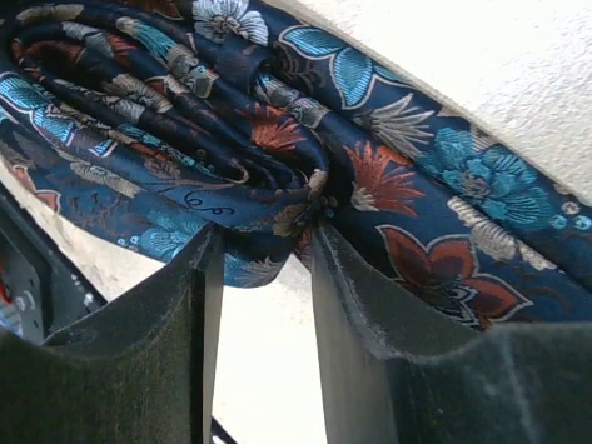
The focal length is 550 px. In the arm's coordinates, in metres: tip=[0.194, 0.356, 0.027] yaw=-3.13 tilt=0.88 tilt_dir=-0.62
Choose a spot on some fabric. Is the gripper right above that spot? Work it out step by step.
Fabric: at (190, 111)
Going straight down, the gripper lands at: (267, 232)
Gap right in the image ≈ -0.021 m
Gap up in the image ≈ 0.032 m
Image right, in the arm's axes = (cos(yaw), sin(yaw)) = (cos(-3.13), sin(-3.13)) = (-1.000, -0.012)
Image up, in the arm's axes = (-sin(yaw), cos(yaw)) = (0.012, -1.000)
Move = gap right × image right + gap up × image up = -0.021 × (-1.000, -0.012) + 0.032 × (0.012, -1.000) = (0.021, -0.032) m
Target = tip + move = (0.194, 0.356) + (0.021, -0.032) = (0.215, 0.324) m
Distance to move = √(0.021² + (-0.032)²) = 0.038 m
Lined up (within 0.02 m)? 0.038 ≥ 0.02, so no
